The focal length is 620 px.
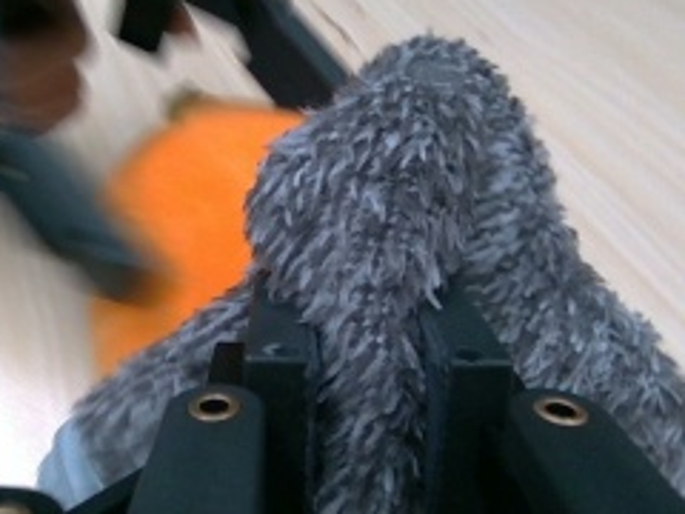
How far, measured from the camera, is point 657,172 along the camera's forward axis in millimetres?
320

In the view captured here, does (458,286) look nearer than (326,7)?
Yes

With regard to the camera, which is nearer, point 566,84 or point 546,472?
point 546,472

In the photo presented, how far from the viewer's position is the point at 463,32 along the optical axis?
396mm

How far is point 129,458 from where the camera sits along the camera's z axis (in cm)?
8.2

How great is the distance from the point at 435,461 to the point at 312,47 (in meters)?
0.123

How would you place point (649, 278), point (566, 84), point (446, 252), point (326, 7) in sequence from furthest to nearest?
point (326, 7) → point (566, 84) → point (649, 278) → point (446, 252)

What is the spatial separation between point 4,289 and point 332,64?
0.535 feet

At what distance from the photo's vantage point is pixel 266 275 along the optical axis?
85 mm

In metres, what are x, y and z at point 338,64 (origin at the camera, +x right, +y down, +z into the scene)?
(-0.001, -0.051, 0.165)

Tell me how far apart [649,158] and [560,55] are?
9.5 cm

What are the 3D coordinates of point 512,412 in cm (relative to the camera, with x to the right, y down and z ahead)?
(1.8, 1.7, 6.8)

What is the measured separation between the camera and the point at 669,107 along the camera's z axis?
14.18 inches

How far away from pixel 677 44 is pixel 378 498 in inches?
16.69

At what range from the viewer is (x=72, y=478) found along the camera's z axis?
3.18 inches

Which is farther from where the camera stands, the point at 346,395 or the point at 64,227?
the point at 64,227

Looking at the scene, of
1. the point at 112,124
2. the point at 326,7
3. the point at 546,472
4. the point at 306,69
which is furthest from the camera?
the point at 326,7

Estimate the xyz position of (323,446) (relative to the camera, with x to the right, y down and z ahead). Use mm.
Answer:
(-2, 23, 75)

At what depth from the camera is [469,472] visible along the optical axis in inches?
2.84

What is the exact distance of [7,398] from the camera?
207mm

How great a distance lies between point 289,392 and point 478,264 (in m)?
0.034

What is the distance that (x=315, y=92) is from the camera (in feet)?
0.548

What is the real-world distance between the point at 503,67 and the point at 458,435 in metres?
0.339
